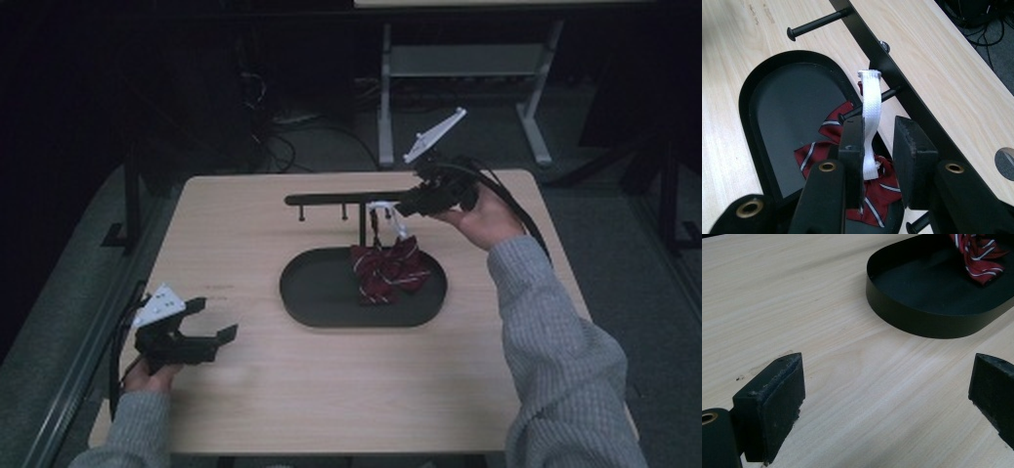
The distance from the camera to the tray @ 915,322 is 20.2 centimeters.
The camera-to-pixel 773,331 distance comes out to 21.7 centimeters.
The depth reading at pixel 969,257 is 28.9 centimeters.
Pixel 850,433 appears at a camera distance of 15.1 centimeters.
